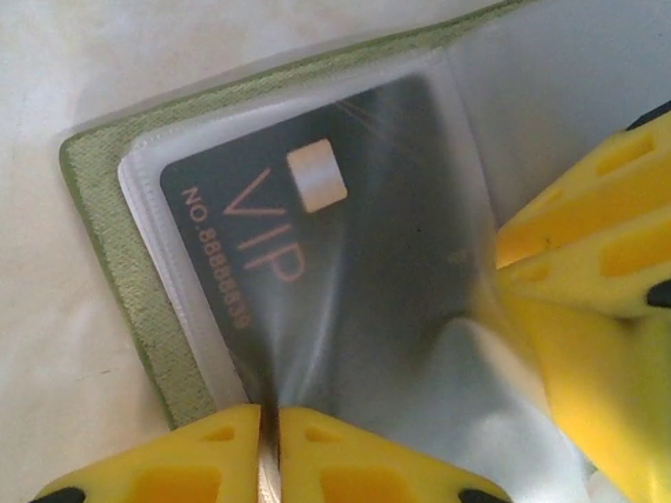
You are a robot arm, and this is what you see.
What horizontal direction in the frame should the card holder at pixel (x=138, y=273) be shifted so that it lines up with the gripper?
Right
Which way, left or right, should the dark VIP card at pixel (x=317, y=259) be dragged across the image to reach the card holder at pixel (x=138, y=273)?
Left
